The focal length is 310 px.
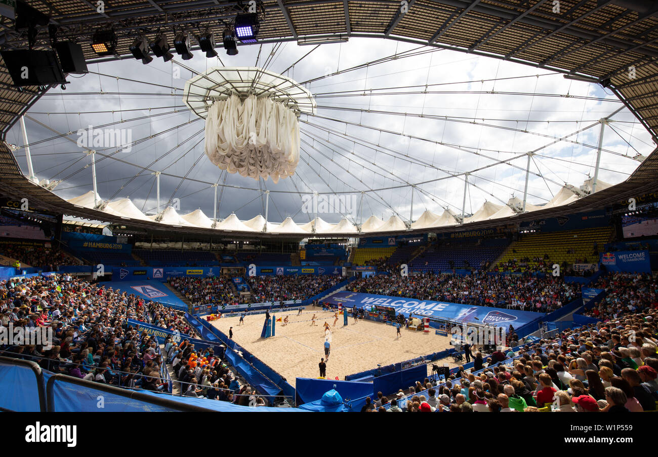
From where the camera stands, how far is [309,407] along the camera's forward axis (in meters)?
10.6

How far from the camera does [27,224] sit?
116ft

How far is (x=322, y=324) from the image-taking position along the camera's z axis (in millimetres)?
32031

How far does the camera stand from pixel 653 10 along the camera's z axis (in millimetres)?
7609

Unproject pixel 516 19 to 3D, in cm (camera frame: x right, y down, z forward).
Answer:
(546, -610, 909)

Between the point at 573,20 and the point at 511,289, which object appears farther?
the point at 511,289

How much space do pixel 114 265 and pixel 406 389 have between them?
42.7 meters

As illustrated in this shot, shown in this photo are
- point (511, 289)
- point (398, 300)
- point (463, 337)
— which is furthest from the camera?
point (398, 300)

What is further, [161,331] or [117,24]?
[161,331]

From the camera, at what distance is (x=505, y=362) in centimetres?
1465

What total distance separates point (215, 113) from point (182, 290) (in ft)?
109

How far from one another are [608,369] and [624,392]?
1.62 meters

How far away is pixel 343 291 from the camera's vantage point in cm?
4803

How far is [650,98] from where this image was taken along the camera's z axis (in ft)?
42.2

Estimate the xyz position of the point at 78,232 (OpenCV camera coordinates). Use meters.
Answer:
(-34.50, 0.52, 42.78)

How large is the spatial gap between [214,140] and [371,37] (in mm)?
8140

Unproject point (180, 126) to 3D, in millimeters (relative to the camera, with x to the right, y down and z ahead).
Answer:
(-10116, -6969, 21250)

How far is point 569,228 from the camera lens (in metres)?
35.3

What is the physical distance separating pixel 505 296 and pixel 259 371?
2549 centimetres

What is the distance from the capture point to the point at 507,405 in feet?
20.0

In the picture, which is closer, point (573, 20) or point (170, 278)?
point (573, 20)

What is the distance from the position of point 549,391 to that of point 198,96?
60.0 feet

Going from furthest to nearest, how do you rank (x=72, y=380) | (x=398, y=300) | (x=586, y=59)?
(x=398, y=300), (x=586, y=59), (x=72, y=380)
